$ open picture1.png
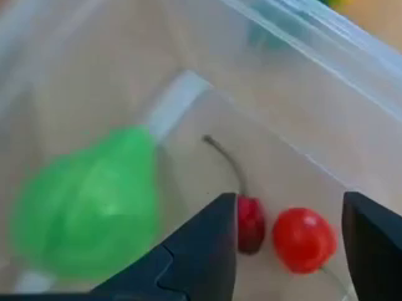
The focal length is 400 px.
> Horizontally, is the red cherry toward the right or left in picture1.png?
Right.
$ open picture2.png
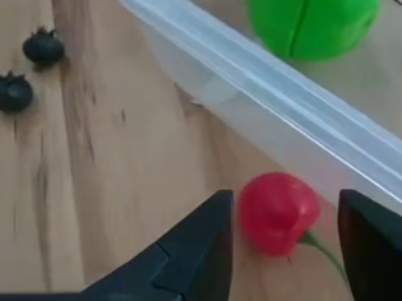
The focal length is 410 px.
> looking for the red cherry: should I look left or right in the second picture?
Right.
